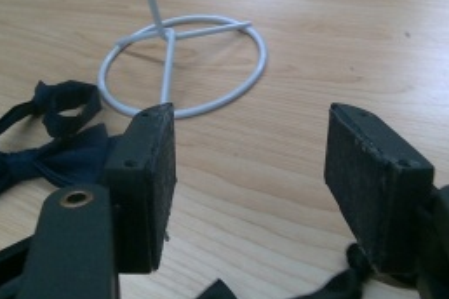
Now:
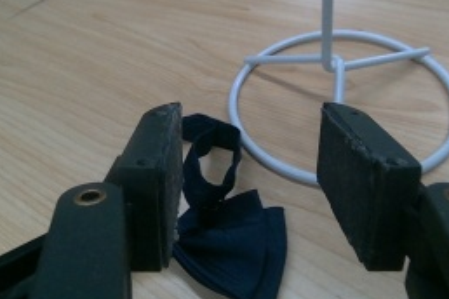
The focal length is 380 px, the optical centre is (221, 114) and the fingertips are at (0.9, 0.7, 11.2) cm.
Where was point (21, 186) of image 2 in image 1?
out of view
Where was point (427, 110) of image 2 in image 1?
[243, 64]
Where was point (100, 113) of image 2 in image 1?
out of view
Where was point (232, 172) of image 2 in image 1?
[88, 116]
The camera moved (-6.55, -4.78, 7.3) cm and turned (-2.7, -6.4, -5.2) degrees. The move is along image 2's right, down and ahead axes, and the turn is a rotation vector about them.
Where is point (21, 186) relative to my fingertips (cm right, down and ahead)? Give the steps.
Match in image 1: out of view, so can't triangulate
Depth ≈ 22.3 cm
Right of the camera ≈ -11.9 cm
Down from the camera ≈ 4.3 cm
From the fingertips = (right, down, depth) − fingertips = (-11.9, 4.3, 22.3) − (0.9, 0.7, 11.2) = (-12.8, 3.6, 11.1) cm
Between the fingers? no
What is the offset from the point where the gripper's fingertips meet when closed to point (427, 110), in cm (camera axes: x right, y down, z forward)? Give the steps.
Match in image 1: (243, 64)
Lens distortion: small
Without the rotation = (243, 64) rotated by (2.7, 6.4, 5.2) degrees = (292, 49)
Parallax in x = 292 − 427 = -135 px
Pixels from centre = 292 − 221 = 71 px
Depth = (focal length × move right − pixels from centre × move ahead) / parallax = (380 × (-6.55) − 71 × 7.3) / (-135) = (-2489 − 518.3) / (-135) = -3007.3 / (-135) = 22.3 cm
Right of the camera = (x − centre x) × depth / focal length = (427 − 221) × 22.3 / 380 = 12.1 cm
Down from the camera = (y − centre y) × depth / focal length = (110 − 114) × 22.3 / 380 = -0.2 cm
From the fingertips = (right, down, depth) − fingertips = (12.1, -0.2, 22.3) − (0.9, 0.7, 11.2) = (11.2, -0.9, 11.1) cm
Between the fingers? no
